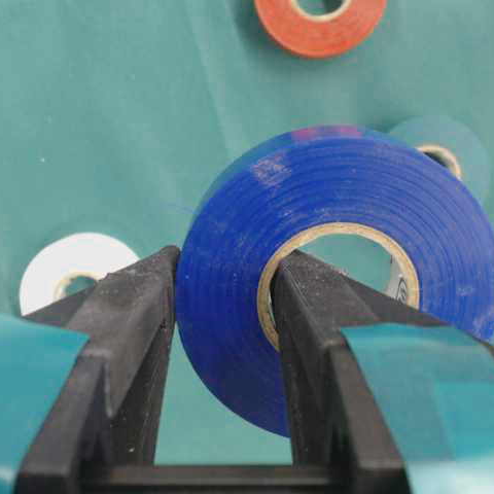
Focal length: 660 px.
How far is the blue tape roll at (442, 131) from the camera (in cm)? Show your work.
True span ≈ 5.6 cm
Edges: (412, 118), (489, 176)
Span in the image = √((489 − 412)² + (176 − 118)²) = 96 px
Distance from the camera = focal length × true span / span in the image = 660 × 5.6 / 96 = 38.5 cm
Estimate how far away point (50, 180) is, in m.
0.40
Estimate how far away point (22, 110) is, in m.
0.39
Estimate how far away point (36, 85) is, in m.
0.39
